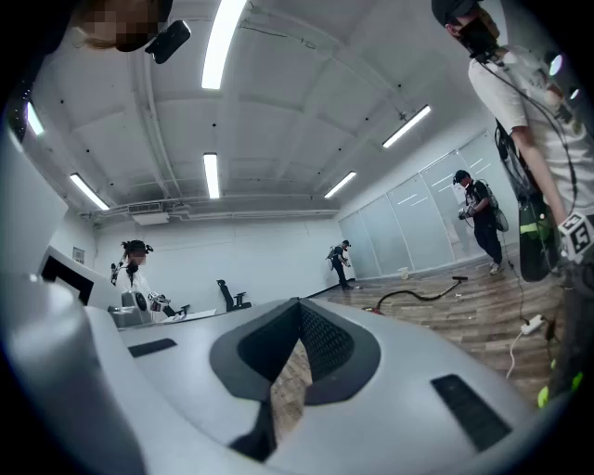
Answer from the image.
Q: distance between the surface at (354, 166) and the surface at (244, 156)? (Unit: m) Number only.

3.22

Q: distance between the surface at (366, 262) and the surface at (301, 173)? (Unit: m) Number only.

3.60

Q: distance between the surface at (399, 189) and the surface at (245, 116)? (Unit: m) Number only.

3.95

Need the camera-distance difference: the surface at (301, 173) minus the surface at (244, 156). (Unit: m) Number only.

1.16

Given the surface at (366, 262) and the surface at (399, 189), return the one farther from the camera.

surface at (366, 262)

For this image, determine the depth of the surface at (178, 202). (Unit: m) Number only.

2.60

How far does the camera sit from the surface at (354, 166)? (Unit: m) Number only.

4.01

